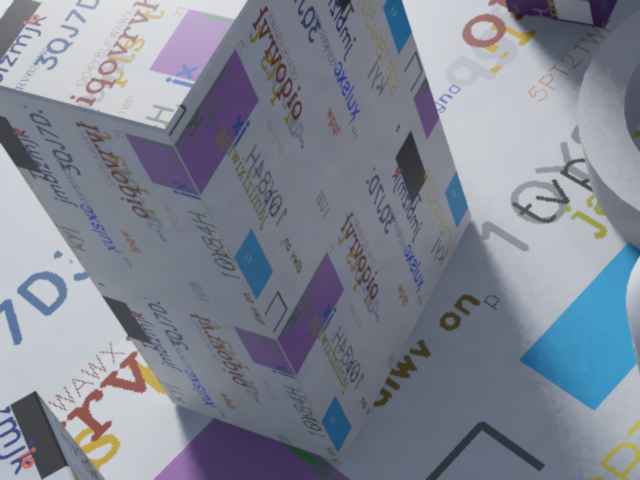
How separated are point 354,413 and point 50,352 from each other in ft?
0.387

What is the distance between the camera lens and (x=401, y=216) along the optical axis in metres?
0.511

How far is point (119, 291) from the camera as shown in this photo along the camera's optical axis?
487mm

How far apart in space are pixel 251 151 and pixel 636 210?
0.148 metres

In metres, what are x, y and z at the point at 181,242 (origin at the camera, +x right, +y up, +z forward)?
(-0.036, -0.001, 0.436)

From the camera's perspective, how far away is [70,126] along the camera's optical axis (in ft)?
1.345

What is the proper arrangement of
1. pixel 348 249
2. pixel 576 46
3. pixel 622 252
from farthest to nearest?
pixel 576 46 > pixel 622 252 > pixel 348 249

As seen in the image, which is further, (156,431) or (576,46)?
(576,46)

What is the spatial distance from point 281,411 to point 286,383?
0.93 inches

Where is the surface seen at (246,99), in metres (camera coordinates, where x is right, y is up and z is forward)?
(-0.018, 0.035, 0.416)

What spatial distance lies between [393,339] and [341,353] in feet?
0.114

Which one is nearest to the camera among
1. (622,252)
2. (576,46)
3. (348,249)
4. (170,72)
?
(170,72)

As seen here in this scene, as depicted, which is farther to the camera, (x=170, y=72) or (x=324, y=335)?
(x=324, y=335)

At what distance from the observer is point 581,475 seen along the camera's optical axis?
496 mm

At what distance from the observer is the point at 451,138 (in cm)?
58.2

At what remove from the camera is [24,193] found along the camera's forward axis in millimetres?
619

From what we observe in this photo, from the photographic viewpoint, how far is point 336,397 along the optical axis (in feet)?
1.651

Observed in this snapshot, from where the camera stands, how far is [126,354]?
565 mm

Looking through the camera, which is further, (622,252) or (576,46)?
(576,46)

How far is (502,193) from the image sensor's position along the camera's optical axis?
563 mm

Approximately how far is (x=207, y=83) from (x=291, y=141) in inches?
1.88

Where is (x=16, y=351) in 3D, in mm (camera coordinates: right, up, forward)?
(-104, -38, 578)

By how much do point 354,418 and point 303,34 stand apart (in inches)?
5.46
